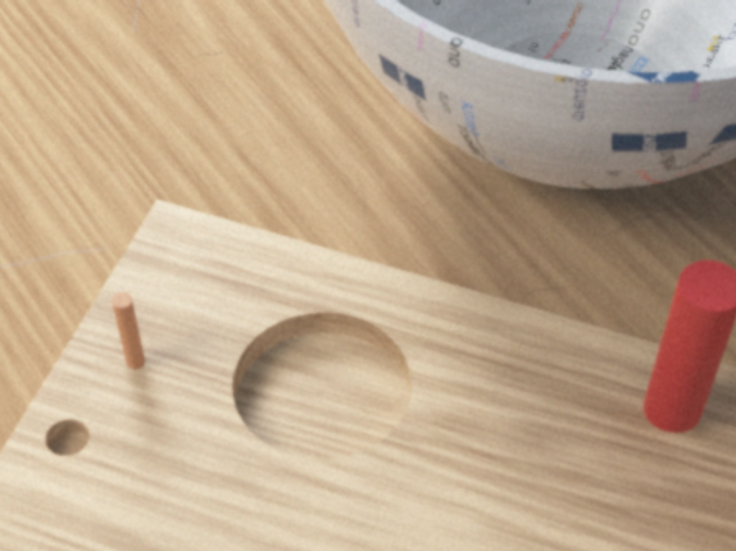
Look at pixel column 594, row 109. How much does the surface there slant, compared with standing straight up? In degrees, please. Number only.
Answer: 6
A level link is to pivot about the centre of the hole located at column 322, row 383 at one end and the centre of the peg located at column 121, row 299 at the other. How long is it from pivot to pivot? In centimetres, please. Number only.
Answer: 5.0
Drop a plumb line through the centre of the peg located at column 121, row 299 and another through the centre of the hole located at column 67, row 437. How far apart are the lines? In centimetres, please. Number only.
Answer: 2.8
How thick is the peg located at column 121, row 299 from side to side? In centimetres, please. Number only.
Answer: 0.5
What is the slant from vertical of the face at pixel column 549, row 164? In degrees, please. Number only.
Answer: 29
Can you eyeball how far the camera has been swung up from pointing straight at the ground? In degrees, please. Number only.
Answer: 40
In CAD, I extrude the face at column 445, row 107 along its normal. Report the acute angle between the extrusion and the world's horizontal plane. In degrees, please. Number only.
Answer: 20
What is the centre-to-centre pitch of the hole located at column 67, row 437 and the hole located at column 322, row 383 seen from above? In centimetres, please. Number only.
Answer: 6.6
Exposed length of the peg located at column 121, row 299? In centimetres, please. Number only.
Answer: 2.6
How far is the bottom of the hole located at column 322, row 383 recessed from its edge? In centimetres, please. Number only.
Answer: 0.9
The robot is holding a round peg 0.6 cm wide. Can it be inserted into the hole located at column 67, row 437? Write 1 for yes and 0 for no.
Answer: 1
